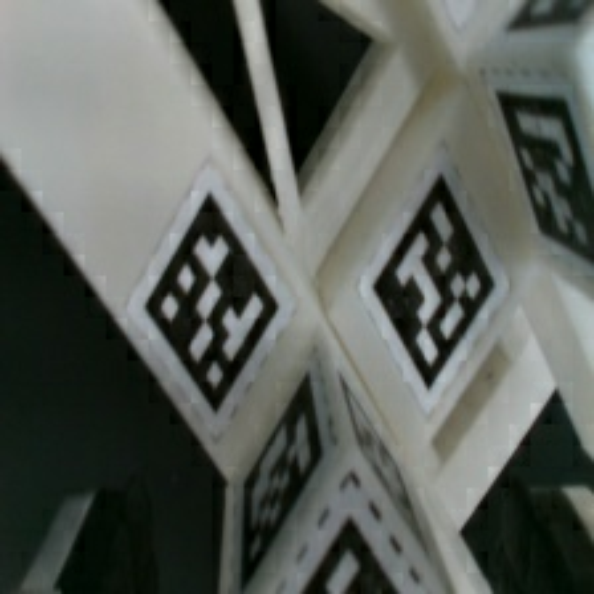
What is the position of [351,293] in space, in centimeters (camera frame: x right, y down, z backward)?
(1.1, 0.0, -9.1)

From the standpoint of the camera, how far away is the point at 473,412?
18.2 cm

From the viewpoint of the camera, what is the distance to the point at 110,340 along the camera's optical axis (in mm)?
179

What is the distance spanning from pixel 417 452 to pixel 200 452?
0.126 meters

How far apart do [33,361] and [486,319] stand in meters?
0.174

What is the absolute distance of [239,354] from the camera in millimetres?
90

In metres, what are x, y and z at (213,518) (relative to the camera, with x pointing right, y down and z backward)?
(-0.043, 0.062, -0.204)

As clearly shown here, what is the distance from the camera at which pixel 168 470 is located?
19.6cm

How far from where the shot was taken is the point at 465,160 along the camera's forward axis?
8.9cm

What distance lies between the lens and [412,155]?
0.090m

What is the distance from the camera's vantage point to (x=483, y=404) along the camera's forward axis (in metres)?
0.180

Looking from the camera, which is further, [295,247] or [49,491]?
[49,491]

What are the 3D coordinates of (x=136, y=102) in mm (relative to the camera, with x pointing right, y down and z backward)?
(-31, -20, -79)

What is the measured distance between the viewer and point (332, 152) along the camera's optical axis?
0.319 ft

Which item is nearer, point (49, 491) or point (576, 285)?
point (576, 285)

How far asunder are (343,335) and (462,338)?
28 millimetres

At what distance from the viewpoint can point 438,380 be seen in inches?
3.80

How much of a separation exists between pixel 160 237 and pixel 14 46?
0.103 ft

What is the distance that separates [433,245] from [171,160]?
0.183 ft

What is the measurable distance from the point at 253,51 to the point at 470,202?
0.050 metres
